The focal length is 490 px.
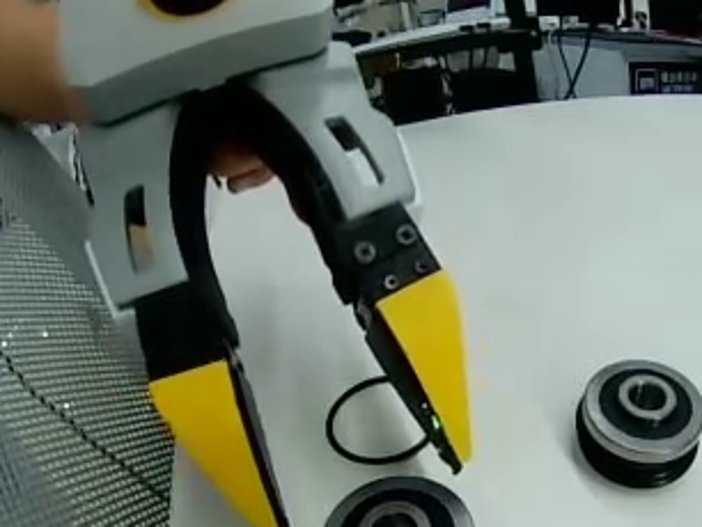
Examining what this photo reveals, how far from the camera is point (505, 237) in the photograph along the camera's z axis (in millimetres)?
276

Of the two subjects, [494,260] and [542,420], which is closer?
[542,420]

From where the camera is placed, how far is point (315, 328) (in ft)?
0.772

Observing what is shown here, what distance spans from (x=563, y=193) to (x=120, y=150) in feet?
0.946

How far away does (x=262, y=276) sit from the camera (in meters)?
0.303

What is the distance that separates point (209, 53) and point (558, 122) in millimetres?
475

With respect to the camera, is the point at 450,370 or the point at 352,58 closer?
the point at 450,370

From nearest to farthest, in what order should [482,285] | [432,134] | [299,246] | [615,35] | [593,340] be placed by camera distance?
[593,340]
[482,285]
[299,246]
[432,134]
[615,35]

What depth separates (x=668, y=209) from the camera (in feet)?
0.897

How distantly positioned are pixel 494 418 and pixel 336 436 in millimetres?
58

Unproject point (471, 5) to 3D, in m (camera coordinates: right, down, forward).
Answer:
(0.179, -0.427, 0.691)

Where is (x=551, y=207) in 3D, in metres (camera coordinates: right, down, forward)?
(0.130, -0.041, 0.302)

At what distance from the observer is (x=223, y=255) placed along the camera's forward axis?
35.2 cm

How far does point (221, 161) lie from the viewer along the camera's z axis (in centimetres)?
17.5

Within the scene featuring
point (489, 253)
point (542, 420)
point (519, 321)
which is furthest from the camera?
point (489, 253)

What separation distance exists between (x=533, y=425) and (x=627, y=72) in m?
2.034

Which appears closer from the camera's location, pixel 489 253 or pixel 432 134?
pixel 489 253

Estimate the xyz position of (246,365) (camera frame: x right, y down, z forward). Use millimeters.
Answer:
(-50, 47, 222)

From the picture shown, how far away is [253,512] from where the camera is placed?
0.336 ft

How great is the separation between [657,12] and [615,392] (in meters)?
3.360

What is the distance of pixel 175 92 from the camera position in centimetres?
13.2

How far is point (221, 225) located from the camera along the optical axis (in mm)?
414
